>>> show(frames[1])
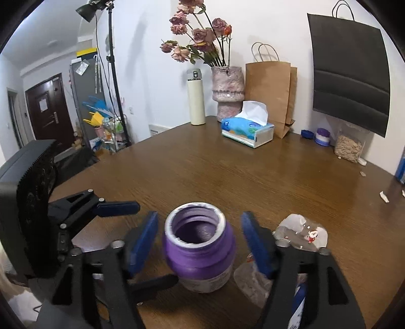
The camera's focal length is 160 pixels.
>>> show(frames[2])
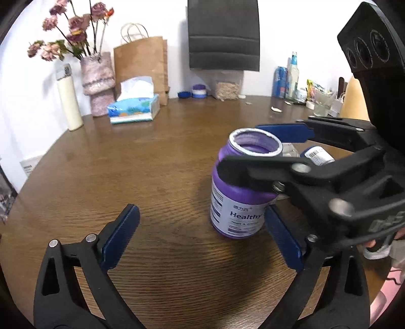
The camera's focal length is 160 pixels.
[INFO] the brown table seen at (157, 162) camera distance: 10.0 inches
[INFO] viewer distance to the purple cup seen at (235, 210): 4.5 inches
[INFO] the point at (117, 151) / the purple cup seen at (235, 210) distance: 10.3 inches
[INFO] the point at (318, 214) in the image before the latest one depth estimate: 7.8 inches
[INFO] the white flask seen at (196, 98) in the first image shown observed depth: 22.4 inches
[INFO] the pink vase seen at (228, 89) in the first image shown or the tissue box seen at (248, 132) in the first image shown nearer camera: the tissue box
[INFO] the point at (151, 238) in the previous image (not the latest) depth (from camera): 3.6 inches
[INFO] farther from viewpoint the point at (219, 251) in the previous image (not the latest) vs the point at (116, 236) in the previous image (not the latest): the point at (116, 236) in the previous image (not the latest)
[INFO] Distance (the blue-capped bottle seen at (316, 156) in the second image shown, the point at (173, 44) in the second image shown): 23.8 inches
